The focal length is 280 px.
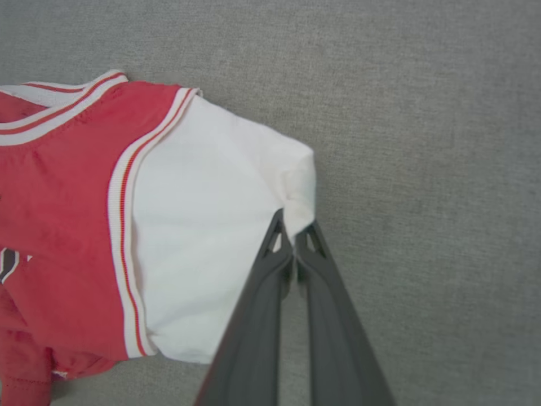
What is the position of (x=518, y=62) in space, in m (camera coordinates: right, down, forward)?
(0.151, -0.086, 0.151)

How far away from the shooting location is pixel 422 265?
0.147 meters

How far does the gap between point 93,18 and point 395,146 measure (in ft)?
0.869

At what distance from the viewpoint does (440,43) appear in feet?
0.535

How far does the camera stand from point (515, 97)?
14.8 cm

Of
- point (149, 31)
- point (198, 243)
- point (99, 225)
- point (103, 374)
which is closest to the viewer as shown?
point (198, 243)

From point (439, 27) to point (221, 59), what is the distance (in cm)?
14.7

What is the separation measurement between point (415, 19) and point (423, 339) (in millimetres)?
198

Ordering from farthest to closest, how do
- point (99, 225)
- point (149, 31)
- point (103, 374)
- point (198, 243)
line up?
point (149, 31)
point (103, 374)
point (99, 225)
point (198, 243)

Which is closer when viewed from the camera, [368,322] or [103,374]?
[368,322]

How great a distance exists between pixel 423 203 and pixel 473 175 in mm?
32

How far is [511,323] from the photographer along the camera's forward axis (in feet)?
0.440

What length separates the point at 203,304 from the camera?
0.138 m

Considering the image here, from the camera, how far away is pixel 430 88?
159 millimetres

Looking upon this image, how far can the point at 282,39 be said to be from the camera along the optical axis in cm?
18.7

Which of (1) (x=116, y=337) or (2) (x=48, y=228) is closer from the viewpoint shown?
(1) (x=116, y=337)

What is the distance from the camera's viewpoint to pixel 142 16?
220mm

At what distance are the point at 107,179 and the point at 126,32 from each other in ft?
0.440

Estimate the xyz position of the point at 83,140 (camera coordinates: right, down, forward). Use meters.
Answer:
(-0.122, -0.041, 0.184)

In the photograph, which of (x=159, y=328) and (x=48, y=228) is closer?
(x=159, y=328)

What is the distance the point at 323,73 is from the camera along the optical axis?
0.175 metres

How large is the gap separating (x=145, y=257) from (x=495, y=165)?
0.201 metres

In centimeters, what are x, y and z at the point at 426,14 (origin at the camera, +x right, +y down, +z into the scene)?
(10.3, -12.4, 16.9)
